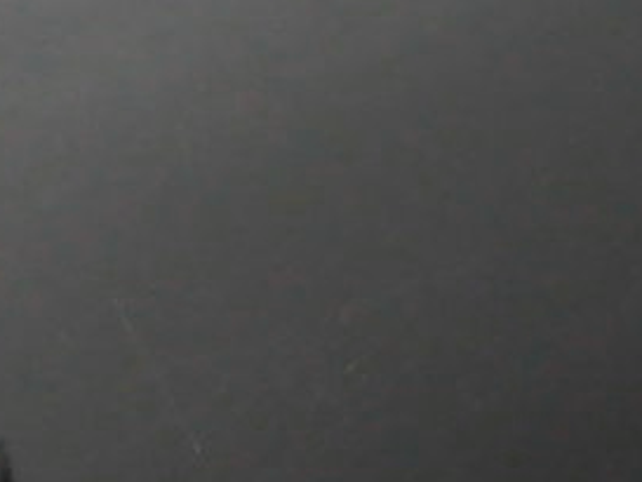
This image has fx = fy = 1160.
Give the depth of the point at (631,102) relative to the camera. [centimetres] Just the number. 32.5
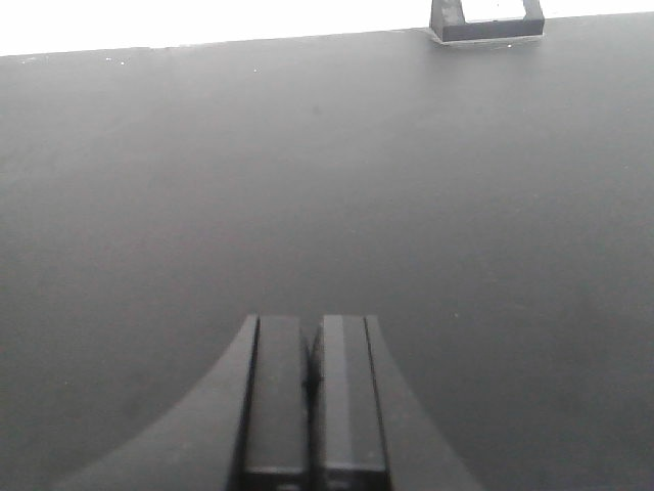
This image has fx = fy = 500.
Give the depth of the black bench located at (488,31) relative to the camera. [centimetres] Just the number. 76.4
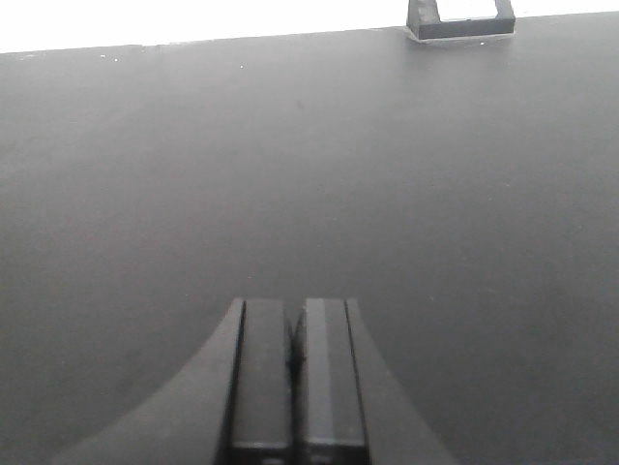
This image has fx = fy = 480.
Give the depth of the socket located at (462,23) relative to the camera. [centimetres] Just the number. 76.8
